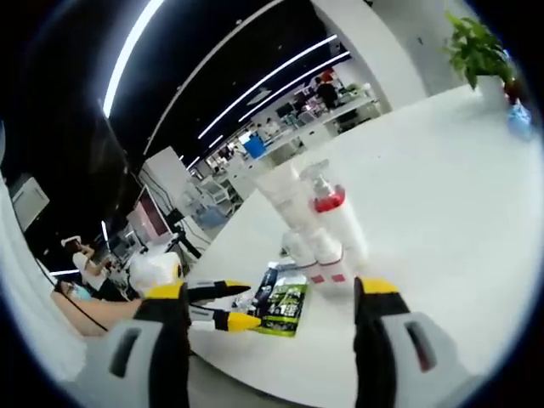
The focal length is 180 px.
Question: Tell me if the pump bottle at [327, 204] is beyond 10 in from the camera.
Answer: nope

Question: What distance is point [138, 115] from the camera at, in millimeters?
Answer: roughly 2236 mm

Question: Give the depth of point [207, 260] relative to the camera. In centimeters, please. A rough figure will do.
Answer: roughly 60 cm

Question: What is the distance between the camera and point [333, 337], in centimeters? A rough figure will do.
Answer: roughly 17 cm

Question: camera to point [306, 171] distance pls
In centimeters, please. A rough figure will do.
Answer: roughly 21 cm

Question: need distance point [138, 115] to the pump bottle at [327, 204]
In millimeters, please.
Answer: roughly 3535 mm

